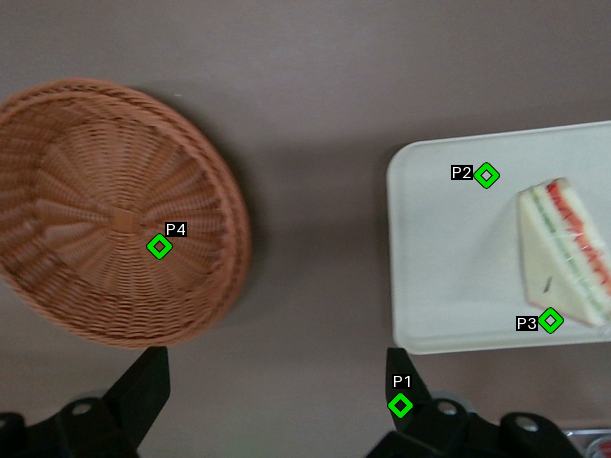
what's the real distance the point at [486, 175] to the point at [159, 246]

37.1 centimeters

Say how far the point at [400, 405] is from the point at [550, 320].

42.9 centimeters

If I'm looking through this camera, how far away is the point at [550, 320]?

45.4 centimeters

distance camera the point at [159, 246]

42.6 centimeters

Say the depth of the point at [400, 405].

12.3 centimeters

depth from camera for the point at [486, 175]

39.3 centimeters

